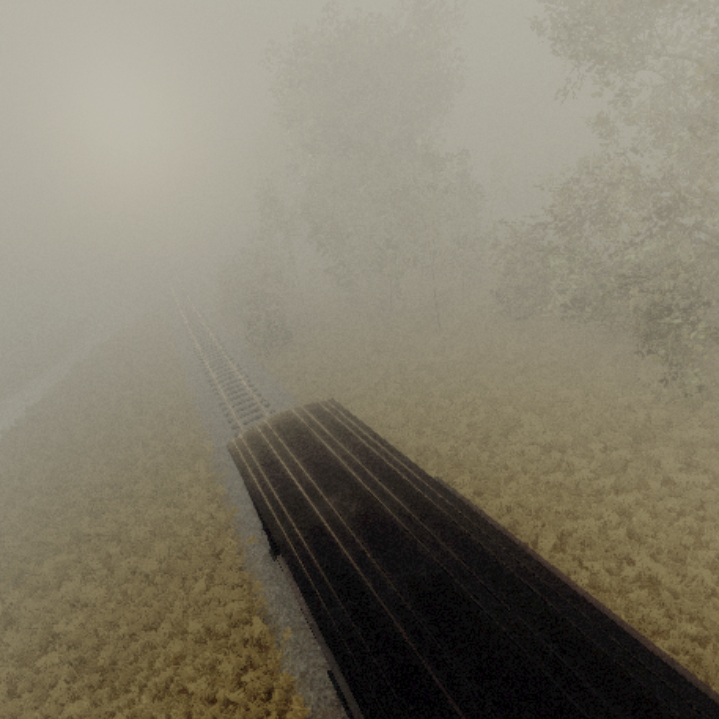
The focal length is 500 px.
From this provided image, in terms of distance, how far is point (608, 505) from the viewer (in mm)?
15573

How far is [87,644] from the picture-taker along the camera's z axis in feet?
48.7

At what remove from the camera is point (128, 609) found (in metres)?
15.4

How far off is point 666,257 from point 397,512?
15244 millimetres

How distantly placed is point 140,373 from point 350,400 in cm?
2365

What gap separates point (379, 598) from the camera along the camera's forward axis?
7.54 metres

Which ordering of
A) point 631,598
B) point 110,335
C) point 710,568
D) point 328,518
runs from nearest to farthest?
point 328,518 → point 631,598 → point 710,568 → point 110,335

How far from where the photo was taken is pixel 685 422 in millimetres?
18462

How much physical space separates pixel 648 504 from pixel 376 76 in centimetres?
2872

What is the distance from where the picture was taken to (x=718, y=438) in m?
17.4

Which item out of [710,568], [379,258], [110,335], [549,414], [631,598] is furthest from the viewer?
[110,335]

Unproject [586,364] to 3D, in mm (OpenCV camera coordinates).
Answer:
(10112, 348, 23851)

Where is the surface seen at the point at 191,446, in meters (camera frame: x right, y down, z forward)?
(-9.07, 4.67, 25.94)

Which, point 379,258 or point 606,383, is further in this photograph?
point 379,258

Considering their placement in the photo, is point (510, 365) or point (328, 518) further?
point (510, 365)

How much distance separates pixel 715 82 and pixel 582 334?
1255cm

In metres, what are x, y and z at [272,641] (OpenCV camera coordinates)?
(-2.46, 8.00, 13.34)

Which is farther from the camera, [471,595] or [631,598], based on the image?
[631,598]

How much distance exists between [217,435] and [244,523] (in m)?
8.68
